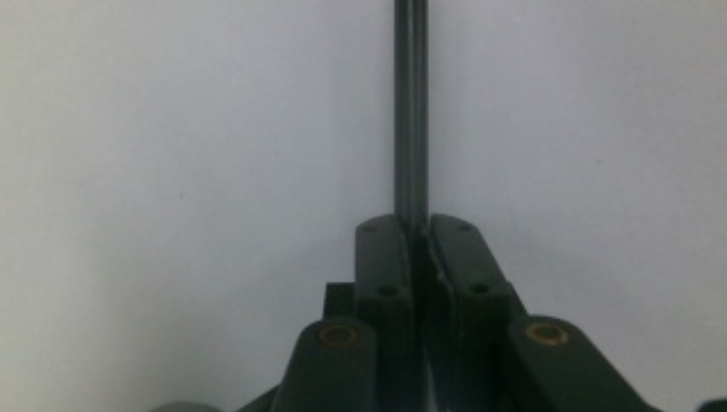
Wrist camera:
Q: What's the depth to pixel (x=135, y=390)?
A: 4.6 inches or so.
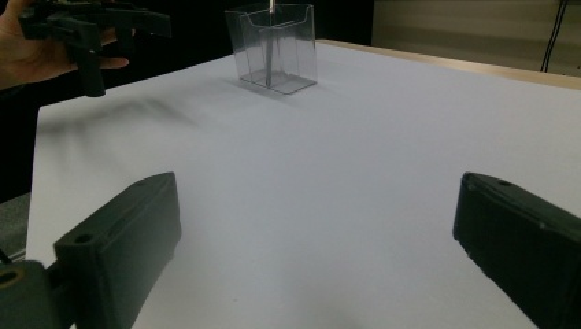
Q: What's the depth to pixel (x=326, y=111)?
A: 13.6 inches or so.
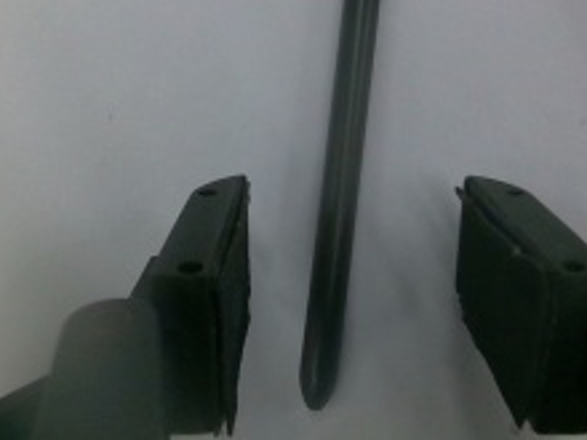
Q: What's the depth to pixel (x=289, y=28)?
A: 4.8 inches or so.
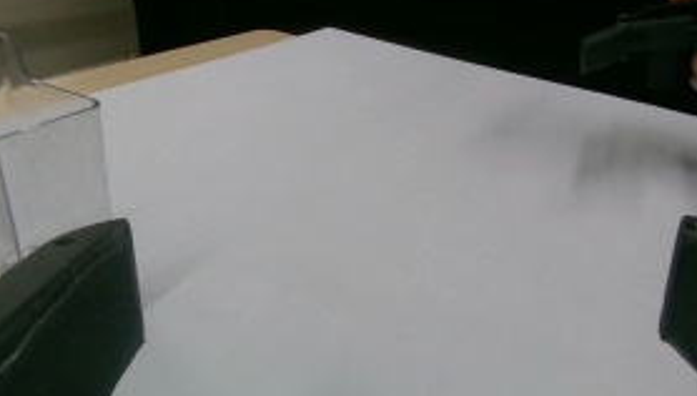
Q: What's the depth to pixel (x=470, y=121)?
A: 18.4 inches or so.
